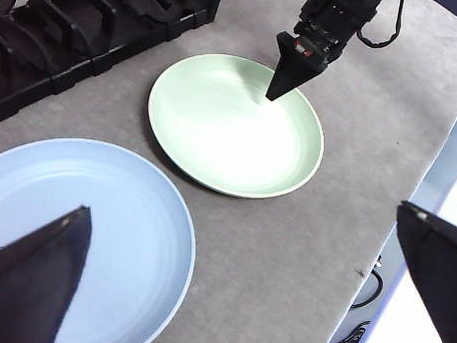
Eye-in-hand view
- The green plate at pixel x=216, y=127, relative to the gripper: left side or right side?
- Left.
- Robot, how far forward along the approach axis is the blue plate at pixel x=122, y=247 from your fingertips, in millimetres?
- 214 millimetres.
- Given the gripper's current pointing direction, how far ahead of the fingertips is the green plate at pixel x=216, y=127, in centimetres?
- 36.3 centimetres.
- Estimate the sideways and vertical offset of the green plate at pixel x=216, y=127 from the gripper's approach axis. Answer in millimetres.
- Left by 32 millimetres, down by 108 millimetres.
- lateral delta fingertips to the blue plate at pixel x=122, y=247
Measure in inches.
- Left by 4.1 inches.
